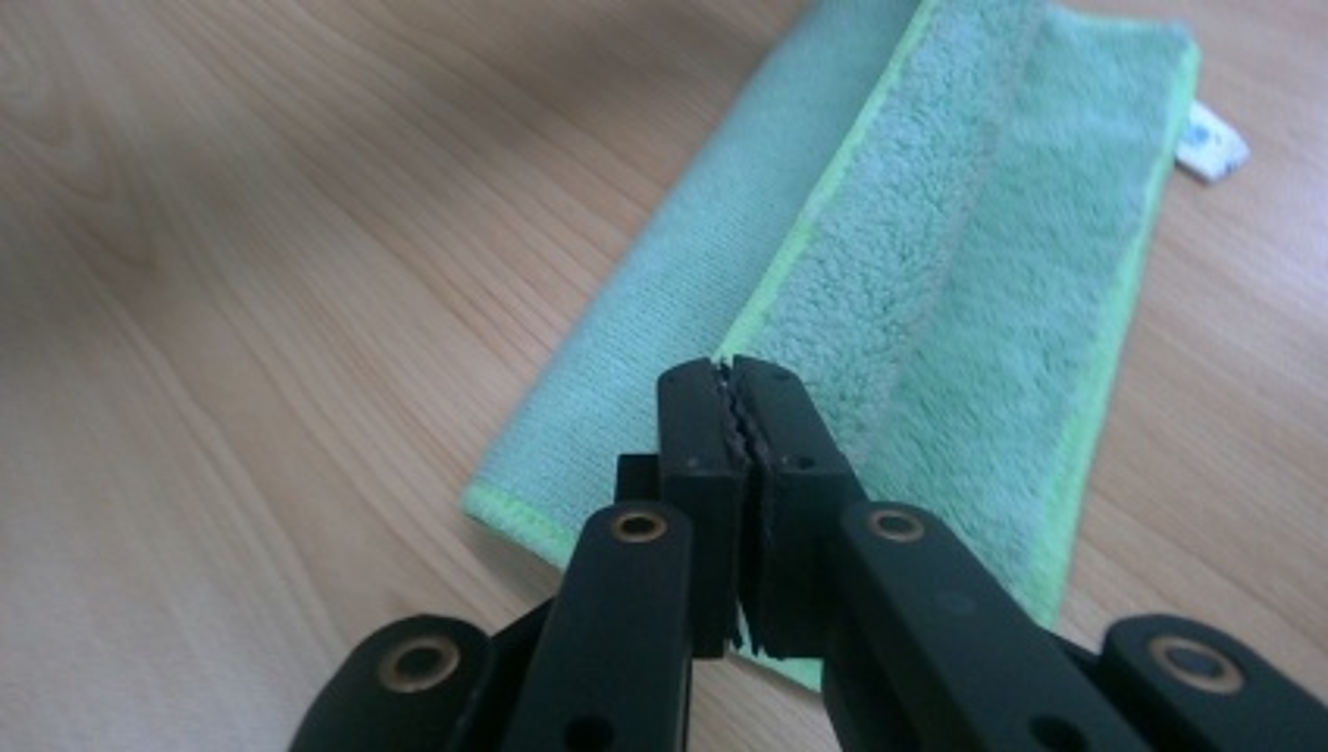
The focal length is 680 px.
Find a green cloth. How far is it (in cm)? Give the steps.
Location: (891, 242)
Edges: (643, 236), (1115, 360)
Size in the image = √((1115 - 643)² + (360 - 236)²) = 488 px
Real size ≈ 12.9 cm
Distance = focal length · real size / size in the image = 680 · 12.9 / 488 = 18.0 cm
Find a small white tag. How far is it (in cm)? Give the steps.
Location: (1210, 151)
Edges: (1185, 128), (1234, 167)
Size in the image = √((1234 - 1185)² + (167 - 128)²) = 63 px
Real size ≈ 1.8 cm
Distance = focal length · real size / size in the image = 680 · 1.8 / 63 = 19.4 cm
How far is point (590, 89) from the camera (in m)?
0.24
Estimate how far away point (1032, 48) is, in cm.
22.5
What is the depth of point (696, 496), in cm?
7.6
